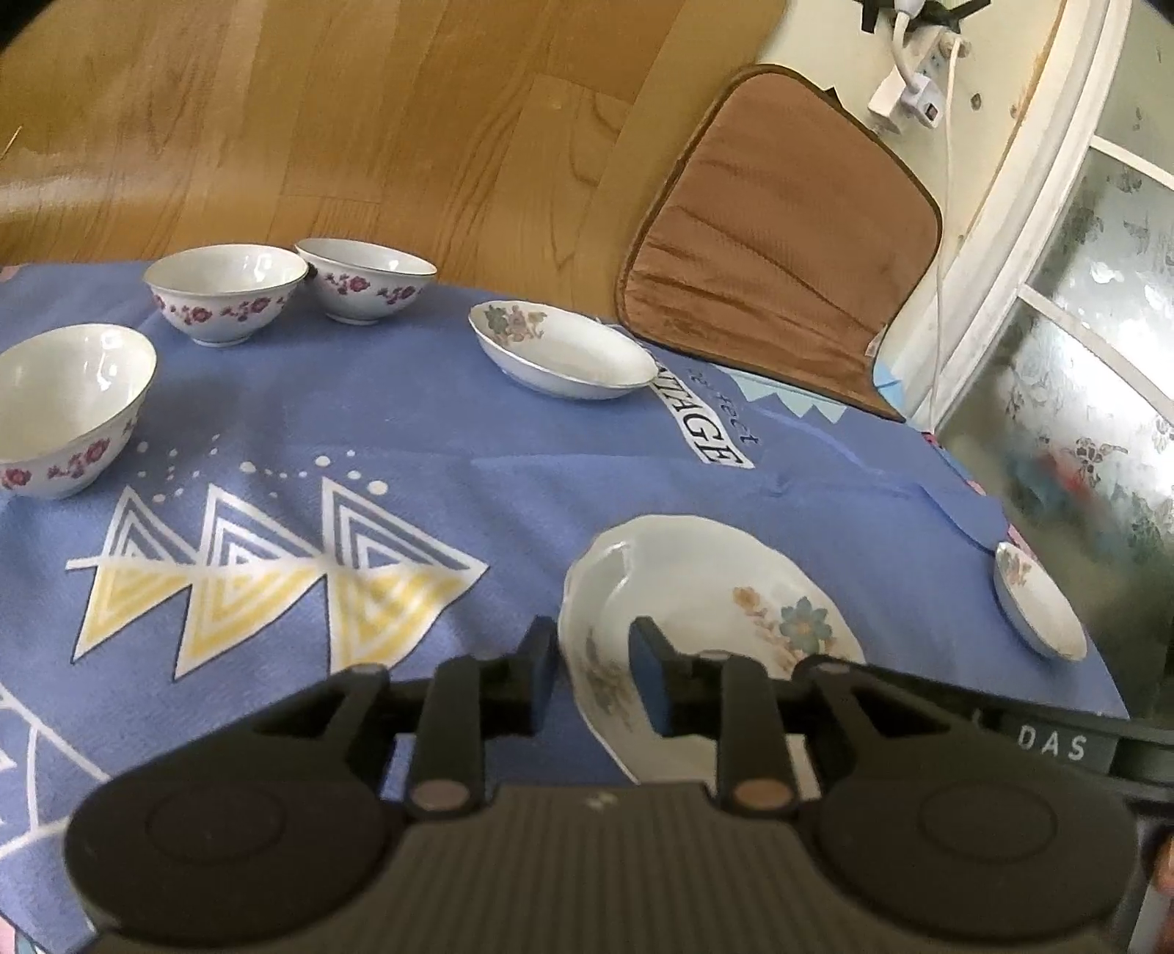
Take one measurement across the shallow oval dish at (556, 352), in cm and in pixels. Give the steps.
Actual size ≈ 11.0 cm
Opposite edges: (474, 330), (654, 377)
Size in the image = sqrt((654 - 474)^2 + (377 - 330)^2) = 186 px
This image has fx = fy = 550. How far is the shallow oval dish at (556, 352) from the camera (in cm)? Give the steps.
Distance = focal length * actual size / size in the image = 550 * 11.0 / 186 = 32.5 cm
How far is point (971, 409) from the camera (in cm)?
63.5
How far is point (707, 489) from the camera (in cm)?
26.7
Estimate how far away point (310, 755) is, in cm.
6.2
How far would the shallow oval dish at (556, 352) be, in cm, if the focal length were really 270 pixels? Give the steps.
Distance = focal length * actual size / size in the image = 270 * 11.0 / 186 = 16.0 cm
